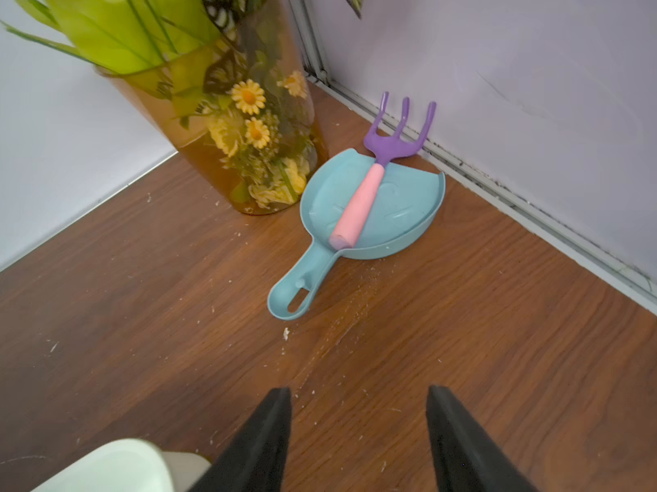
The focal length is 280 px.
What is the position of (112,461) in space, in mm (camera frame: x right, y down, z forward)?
(-139, 130, 189)

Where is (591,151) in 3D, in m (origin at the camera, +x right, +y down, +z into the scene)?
(0.213, -0.072, 0.209)

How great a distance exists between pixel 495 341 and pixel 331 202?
0.683 feet

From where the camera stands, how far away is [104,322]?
336mm

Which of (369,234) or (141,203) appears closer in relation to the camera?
(369,234)

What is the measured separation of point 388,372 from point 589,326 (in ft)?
0.502

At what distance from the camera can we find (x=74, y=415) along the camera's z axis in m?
0.284

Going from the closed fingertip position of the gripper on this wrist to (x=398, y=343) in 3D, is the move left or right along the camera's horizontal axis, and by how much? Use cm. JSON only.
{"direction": "right", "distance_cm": 5.2}

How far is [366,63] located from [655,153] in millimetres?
324

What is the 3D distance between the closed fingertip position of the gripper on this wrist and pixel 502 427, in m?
0.151

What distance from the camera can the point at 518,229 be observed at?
248mm

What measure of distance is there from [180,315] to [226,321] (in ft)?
0.199

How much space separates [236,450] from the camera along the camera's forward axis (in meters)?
0.067

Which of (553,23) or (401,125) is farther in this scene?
(401,125)

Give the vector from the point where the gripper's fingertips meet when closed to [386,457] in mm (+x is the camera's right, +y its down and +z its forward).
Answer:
(33, 86, 94)

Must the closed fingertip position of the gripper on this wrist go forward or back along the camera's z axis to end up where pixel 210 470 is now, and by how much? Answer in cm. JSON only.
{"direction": "back", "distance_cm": 3.3}

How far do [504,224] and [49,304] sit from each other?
548mm

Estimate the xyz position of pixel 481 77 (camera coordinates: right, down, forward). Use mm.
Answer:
(147, -151, 255)

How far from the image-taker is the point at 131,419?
0.862 feet

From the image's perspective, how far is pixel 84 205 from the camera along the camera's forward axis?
469 millimetres

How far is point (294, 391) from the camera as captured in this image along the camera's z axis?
9.06 inches

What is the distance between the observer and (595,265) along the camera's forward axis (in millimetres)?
218

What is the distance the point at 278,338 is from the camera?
25.9cm

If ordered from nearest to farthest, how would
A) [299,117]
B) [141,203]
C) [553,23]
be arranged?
[553,23] → [299,117] → [141,203]

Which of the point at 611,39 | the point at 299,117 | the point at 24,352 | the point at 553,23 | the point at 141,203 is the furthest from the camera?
the point at 141,203

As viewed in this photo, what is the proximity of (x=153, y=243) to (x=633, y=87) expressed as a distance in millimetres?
493

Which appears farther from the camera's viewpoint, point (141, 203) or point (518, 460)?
point (141, 203)
